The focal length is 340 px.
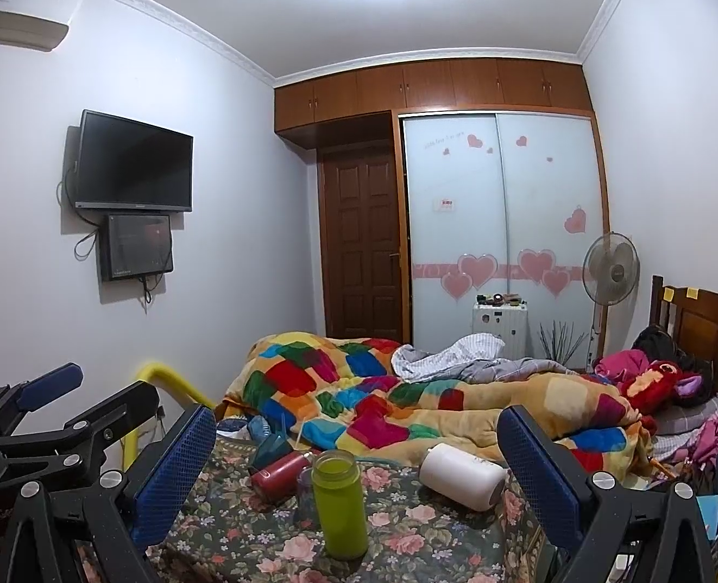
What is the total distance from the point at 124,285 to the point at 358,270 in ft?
7.221

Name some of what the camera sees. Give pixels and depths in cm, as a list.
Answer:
- white cup [464,475]: 45.5 cm

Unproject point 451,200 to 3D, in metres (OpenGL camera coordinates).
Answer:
(0.659, 0.659, -2.299)

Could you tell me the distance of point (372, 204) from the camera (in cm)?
307.4

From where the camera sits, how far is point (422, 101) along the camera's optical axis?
2203 millimetres

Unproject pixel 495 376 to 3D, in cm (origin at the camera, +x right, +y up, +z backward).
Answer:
(43.4, -26.6, -98.3)

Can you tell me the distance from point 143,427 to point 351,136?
2751 mm

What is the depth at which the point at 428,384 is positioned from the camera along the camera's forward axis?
1096mm

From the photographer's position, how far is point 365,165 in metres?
3.050

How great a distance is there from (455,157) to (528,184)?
1.841ft

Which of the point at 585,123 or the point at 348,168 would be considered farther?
the point at 348,168

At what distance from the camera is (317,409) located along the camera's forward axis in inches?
39.30

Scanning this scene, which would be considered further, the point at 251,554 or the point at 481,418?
the point at 481,418

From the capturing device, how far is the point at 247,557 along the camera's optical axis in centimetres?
37.0

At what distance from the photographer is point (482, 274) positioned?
7.514ft

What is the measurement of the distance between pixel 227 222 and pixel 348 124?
4.273ft

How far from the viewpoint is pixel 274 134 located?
2591 millimetres

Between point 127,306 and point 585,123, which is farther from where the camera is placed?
point 585,123
